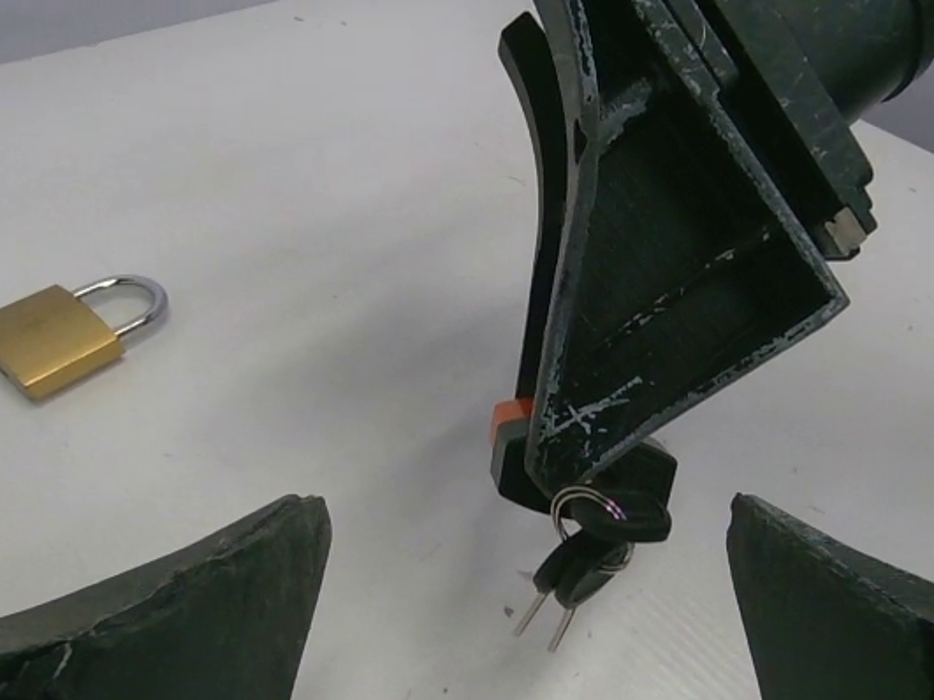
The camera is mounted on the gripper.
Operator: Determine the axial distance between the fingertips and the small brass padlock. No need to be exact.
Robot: ~12 centimeters
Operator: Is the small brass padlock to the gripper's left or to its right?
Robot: left
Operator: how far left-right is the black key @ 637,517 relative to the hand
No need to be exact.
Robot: right: 3 centimeters
